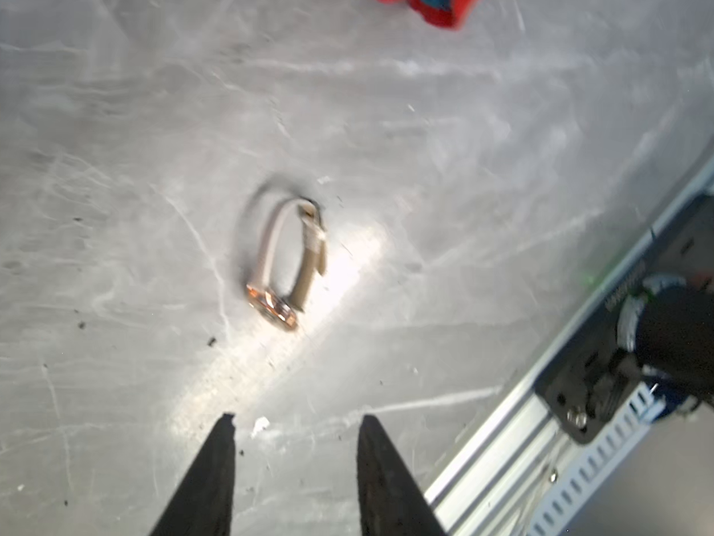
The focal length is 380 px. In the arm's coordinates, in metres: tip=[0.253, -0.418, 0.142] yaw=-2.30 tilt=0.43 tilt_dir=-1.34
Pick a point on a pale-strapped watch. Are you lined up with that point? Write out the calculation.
Pale-strapped watch: pixel (279, 307)
Where the gripper would land: (243, 288)
Gap right in the picture ≈ 0.019 m
Gap up in the picture ≈ -0.011 m
Picture right, in the arm's axes = (cos(yaw), sin(yaw)) = (cos(-2.30), sin(-2.30)) = (-0.666, -0.746)
Picture up, in the arm's axes = (-sin(yaw), cos(yaw)) = (0.746, -0.666)
Move = gap right · picture right + gap up · picture up = 0.019 · (-0.666, -0.746) + (-0.011) · (0.746, -0.666) = (-0.021, -0.007) m
Goal = tip + move = (0.253, -0.418) + (-0.021, -0.007) = (0.232, -0.425) m
Distance to move = √((-0.021)² + (-0.007)²) = 0.022 m
Lined up (within 0.02 m)? 0.022 ≥ 0.02, so no
